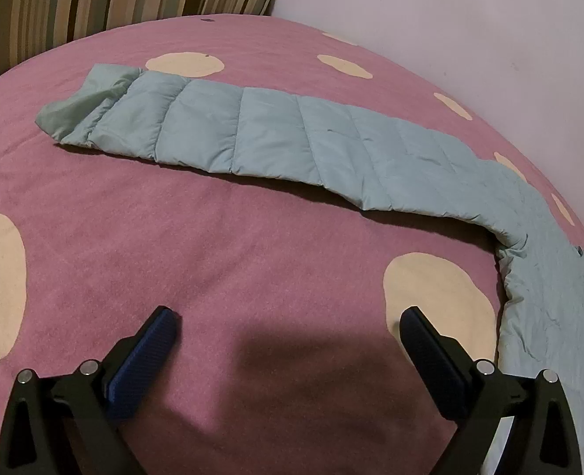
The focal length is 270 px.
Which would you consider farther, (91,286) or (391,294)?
(391,294)

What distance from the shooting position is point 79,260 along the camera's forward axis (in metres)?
0.097

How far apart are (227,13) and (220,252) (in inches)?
32.74

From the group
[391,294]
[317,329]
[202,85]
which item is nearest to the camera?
[317,329]

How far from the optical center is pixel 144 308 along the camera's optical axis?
0.320ft

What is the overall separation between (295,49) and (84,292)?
0.492 meters

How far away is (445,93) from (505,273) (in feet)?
2.034

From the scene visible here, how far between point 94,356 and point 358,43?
0.887 metres

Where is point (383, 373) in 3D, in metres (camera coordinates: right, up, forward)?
(0.042, -0.063, 0.109)

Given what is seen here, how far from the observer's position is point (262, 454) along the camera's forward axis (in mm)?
76

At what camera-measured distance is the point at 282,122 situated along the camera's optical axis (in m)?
0.192

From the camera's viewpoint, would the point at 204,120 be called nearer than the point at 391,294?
No

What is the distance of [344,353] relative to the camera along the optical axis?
0.365 feet

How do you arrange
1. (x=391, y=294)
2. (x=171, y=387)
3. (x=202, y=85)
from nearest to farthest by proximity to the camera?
(x=171, y=387) → (x=391, y=294) → (x=202, y=85)

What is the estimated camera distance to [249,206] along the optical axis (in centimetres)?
14.8

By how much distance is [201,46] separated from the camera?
32.1cm

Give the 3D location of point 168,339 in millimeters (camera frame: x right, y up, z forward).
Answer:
(-47, -39, 90)

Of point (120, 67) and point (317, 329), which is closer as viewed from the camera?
point (317, 329)

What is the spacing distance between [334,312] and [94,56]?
1.485 ft

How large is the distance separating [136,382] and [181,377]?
0.074 ft

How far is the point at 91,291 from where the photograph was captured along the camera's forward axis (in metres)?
0.092

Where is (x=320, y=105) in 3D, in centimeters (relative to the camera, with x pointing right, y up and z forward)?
(2.7, 12.4, 23.1)

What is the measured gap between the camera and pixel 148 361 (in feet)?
0.248
